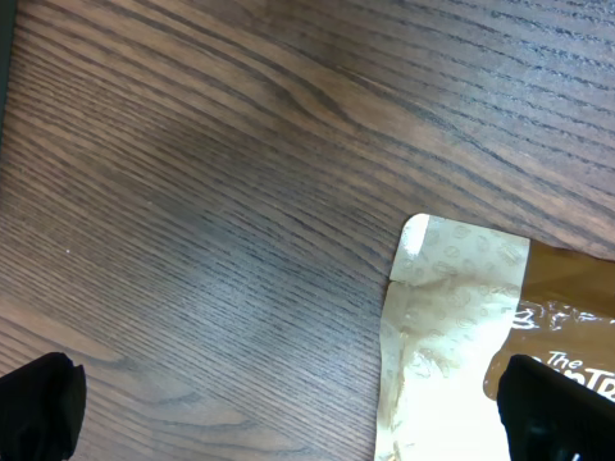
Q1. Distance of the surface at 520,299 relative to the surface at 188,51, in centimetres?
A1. Approximately 15.4 cm.

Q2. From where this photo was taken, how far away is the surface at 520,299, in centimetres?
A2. It's roughly 16.0 cm from the lens.

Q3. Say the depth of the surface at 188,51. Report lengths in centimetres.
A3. Roughly 15.2 cm.

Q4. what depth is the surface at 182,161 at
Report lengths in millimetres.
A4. The depth is 167 mm.

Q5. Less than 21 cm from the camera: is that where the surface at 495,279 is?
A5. yes

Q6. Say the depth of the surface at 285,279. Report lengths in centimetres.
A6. That's 17.8 cm.

